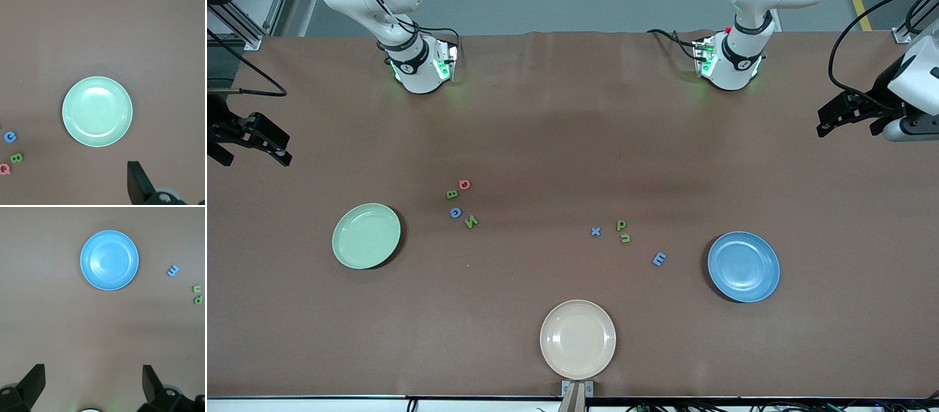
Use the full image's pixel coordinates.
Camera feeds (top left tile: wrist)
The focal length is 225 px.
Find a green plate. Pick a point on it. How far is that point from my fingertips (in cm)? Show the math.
Where the fingertips would meet: pixel (61, 166), depth ≈ 16.4 cm
Green plate: pixel (97, 111), depth ≈ 64.9 cm
Ahead = object depth − fingertip depth = 64.9 − 16.4 = 48.5 cm
Right of the fingertips ≈ 7.1 cm
Down from the fingertips ≈ 1.9 cm
Total distance = √(ahead² + right² + down²) = √(48.5² + 7.1² + 1.9²) = 49.1 cm
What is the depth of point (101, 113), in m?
0.649
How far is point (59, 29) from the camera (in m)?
0.651
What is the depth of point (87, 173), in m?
0.647
